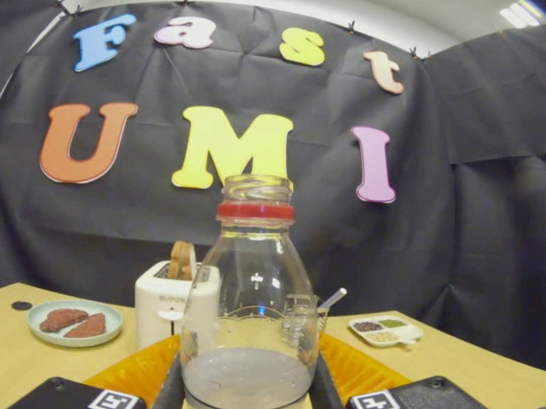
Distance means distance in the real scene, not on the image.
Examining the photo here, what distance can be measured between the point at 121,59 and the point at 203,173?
619 mm

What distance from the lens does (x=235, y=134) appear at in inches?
29.98

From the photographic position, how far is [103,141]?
66.0 cm

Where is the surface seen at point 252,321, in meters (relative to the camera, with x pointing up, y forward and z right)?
(-0.047, 0.086, -0.007)

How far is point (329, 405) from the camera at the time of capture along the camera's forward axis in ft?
0.217

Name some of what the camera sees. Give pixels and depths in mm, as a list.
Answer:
- white toaster [166,306]: 292 mm
- pale plate [75,324]: 367 mm
- small sectioned dish [387,330]: 524 mm
- bottle [250,334]: 84 mm
- orange mat [133,372]: 76 mm

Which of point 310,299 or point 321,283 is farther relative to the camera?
point 321,283

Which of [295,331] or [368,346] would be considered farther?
[368,346]

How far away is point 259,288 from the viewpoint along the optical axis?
9.1 centimetres

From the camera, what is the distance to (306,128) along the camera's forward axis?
0.828 metres

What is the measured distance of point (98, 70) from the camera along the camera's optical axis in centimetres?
68.7

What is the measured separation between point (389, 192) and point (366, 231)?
0.181m

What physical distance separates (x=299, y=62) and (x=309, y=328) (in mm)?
1040

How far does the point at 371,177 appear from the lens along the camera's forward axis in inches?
33.43

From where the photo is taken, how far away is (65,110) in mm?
637

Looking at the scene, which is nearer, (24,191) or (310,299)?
(310,299)

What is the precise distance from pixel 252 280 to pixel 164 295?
0.838 ft

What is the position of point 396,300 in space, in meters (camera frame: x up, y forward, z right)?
(-0.375, 0.823, 0.448)
